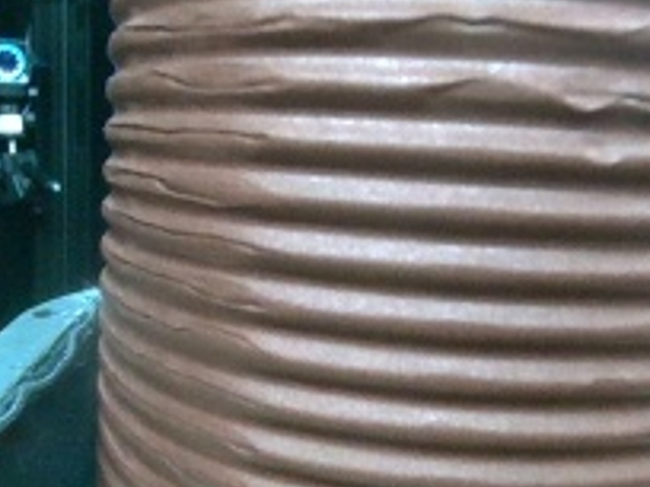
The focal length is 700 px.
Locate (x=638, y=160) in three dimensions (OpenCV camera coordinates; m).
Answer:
(0.024, -0.006, 0.052)

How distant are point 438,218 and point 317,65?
0.048 feet

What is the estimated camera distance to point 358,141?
5.2cm

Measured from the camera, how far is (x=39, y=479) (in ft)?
0.229

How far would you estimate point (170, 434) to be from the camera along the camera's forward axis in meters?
0.060

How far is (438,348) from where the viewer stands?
0.053 m

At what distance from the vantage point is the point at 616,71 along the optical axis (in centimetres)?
5.2

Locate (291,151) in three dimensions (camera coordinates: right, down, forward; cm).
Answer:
(-0.3, -0.7, 5.4)

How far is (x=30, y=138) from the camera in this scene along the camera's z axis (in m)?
1.221

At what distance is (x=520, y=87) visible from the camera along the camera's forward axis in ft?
0.167

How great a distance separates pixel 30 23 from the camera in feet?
4.159

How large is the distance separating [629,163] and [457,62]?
0.015 m

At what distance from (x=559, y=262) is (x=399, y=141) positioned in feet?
0.050

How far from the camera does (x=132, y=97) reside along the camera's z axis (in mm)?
65

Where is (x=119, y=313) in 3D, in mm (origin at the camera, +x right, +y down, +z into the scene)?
(-20, 7, 66)

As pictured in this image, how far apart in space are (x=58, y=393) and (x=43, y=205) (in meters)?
1.261

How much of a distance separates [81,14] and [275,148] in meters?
1.350
